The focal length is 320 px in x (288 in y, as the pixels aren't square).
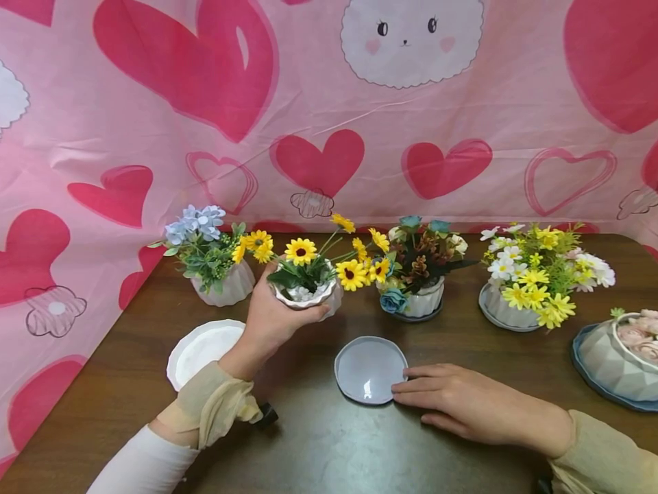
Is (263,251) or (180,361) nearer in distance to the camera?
(263,251)

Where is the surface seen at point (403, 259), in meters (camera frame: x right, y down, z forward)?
(0.119, 0.021, 0.501)

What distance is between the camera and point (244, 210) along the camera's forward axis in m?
0.67

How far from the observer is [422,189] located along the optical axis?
0.59m

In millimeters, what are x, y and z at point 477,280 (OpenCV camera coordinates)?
(281, 70, 584)

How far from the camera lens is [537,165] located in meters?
0.53

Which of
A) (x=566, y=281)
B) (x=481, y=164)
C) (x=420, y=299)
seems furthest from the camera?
(x=481, y=164)

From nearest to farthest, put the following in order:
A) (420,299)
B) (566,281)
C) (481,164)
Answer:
(566,281)
(420,299)
(481,164)

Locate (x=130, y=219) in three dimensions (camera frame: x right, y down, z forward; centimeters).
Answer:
(-36.6, -5.6, 61.1)

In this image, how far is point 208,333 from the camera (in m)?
0.54

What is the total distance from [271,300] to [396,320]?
0.24 meters

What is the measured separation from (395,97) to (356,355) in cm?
42.9

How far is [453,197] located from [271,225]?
1.304 feet

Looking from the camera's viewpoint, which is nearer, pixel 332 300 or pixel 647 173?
pixel 332 300

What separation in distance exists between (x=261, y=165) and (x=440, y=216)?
364 mm

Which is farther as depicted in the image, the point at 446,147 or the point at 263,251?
the point at 446,147

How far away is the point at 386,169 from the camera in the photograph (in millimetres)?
552

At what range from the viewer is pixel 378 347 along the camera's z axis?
19.32 inches

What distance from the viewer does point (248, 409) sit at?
37.0cm

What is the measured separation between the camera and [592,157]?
1.654 ft

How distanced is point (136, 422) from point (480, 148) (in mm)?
701

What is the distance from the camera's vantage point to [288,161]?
55.3cm

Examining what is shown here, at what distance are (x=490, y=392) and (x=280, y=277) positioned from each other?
292 millimetres
